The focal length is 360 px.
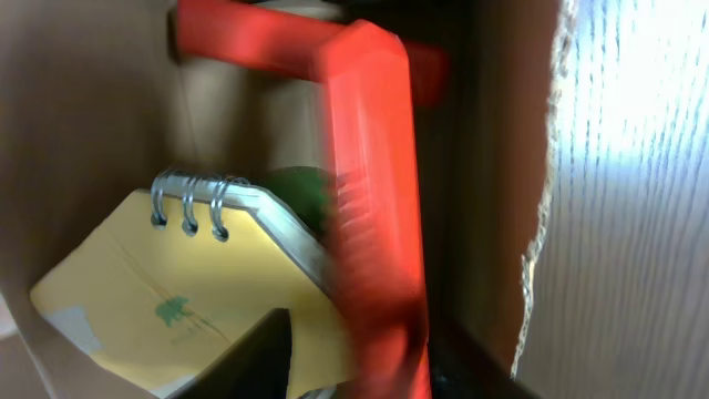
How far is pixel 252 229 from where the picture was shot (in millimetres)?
88

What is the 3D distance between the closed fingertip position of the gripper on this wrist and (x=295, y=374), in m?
0.022

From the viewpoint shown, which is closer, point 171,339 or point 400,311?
point 400,311

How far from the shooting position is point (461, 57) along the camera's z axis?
0.499ft

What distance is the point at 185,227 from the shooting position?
0.090 meters

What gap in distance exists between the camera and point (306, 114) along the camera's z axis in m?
0.170

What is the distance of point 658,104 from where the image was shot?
5.91 inches

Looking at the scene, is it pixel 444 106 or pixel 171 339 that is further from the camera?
pixel 444 106

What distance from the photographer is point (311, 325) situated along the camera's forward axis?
92 mm

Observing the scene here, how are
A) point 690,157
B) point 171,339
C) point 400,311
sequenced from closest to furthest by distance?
point 400,311 < point 171,339 < point 690,157

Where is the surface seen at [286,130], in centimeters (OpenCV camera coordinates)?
(-3.4, -3.4, 17.5)

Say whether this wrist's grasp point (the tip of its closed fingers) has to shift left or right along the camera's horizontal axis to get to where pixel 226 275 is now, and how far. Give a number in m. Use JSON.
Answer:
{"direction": "left", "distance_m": 0.033}

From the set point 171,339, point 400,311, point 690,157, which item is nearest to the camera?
point 400,311

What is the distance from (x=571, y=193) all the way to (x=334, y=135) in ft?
0.470

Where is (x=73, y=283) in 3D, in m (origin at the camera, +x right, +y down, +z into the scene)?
(-0.081, 0.024, 0.101)

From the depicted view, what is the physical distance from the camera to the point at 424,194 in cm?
17.6

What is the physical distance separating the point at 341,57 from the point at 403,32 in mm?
94

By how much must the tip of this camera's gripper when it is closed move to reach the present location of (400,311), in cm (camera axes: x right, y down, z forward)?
(1.1, -0.9, -1.5)

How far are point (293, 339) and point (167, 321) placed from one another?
0.038m

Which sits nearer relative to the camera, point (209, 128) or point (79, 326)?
point (79, 326)

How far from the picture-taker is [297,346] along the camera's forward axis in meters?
0.095

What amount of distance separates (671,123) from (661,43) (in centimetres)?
3.4

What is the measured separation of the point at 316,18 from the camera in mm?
154

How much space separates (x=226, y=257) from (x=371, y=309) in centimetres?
4.0

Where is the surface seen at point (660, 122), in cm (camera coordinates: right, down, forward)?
(13.1, -3.3, 15.3)

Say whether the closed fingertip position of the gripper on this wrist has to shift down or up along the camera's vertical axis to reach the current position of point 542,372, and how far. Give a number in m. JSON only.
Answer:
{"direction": "down", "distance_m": 0.069}

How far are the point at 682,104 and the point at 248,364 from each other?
191mm
